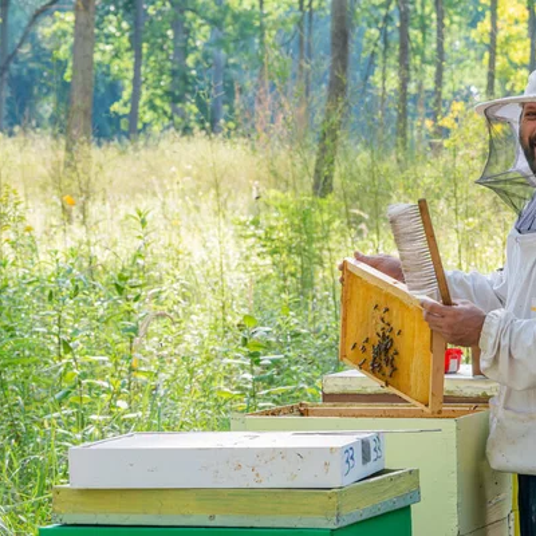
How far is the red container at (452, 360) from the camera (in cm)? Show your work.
Opposite edges: (453, 347), (453, 373)
Actual size ≈ 7.7 cm
Size in pixels = 373 − 347 = 26 px
Focal length ≈ 1960 px
Distance from the camera = focal length × actual size / size in pixels = 1960 × 7.7 / 26 = 580.5 cm
